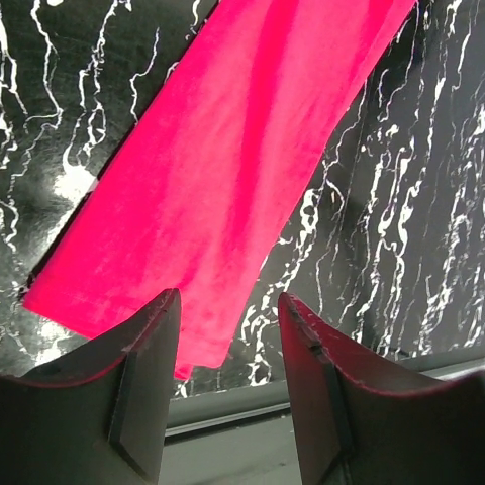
Q: State whether the cloth at column 189, row 207 appears left or right of the gripper.
A: Left.
Q: How far forward until the jaws are level with the cloth at column 189, row 207?
A: About 0.136 m.
